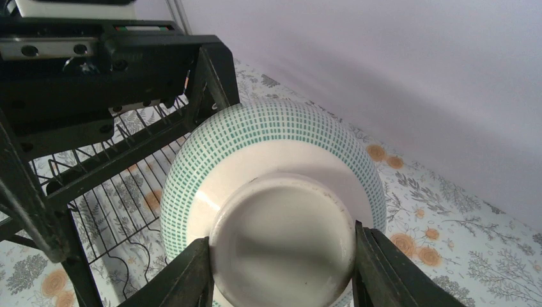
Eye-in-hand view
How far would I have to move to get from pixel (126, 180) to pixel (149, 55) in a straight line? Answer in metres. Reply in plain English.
The distance is about 0.466 m.
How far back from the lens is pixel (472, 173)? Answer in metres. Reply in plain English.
I'd estimate 0.451 m.
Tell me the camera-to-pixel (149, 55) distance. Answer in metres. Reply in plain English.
I'd estimate 0.149 m.
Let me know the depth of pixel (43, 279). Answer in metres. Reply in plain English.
I'd estimate 0.449 m.
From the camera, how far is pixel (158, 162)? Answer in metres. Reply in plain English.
Around 0.564 m.
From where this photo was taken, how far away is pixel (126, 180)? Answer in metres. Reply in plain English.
It's roughly 0.545 m from the lens.
